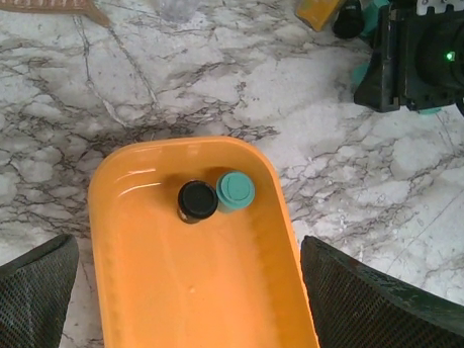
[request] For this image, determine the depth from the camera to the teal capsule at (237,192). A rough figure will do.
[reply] That's 36 cm.
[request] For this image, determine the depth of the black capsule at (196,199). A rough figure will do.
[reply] That's 35 cm.
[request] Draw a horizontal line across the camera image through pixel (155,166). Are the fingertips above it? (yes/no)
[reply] No.
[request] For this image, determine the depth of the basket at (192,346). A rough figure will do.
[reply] That's 35 cm.
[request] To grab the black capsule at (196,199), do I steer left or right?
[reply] right
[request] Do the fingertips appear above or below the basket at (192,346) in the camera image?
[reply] In the camera image, the fingertips are above the basket at (192,346).
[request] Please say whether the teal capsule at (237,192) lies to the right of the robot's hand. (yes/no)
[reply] Yes
